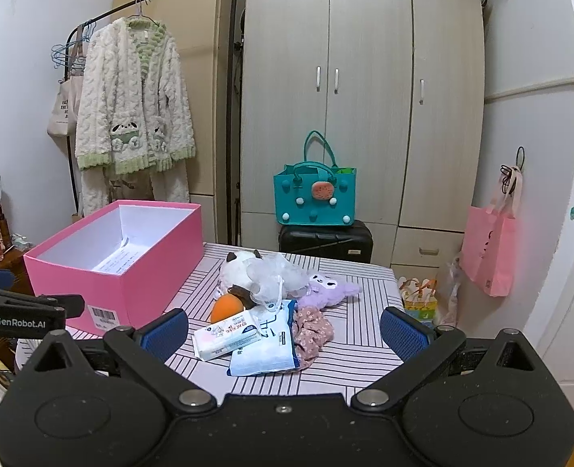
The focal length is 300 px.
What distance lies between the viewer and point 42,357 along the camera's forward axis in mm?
64

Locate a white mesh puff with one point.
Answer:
(279, 274)

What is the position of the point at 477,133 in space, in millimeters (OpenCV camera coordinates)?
(801, -426, 1028)

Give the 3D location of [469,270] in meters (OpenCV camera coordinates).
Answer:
(0.671, 0.131, 0.951)

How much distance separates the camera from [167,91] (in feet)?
3.540

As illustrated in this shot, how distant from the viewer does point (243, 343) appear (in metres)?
0.332

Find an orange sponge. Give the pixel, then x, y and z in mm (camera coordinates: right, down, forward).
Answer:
(227,308), at (-78, 98, 381)

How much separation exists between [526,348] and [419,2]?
4.422ft

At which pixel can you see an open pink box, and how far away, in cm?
(126, 282), 30.5 cm

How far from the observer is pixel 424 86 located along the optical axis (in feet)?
3.290

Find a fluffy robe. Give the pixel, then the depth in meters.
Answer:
[134, 100], 0.929 meters

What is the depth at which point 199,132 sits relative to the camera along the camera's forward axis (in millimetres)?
1295

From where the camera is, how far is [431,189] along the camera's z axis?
1.149 metres

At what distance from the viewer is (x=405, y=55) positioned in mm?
968

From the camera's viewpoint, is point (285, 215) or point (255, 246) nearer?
point (285, 215)

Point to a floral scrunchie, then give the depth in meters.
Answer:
(312, 332), 0.344 meters

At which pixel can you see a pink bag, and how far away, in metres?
(489, 250), 0.831 metres

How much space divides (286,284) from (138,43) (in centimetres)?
109.6

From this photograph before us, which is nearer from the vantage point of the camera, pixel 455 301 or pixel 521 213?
pixel 521 213

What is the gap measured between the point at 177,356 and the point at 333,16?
1.223 metres

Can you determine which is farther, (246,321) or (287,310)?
(287,310)

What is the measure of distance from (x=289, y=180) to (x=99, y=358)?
987mm

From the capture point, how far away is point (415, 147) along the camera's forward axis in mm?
1098
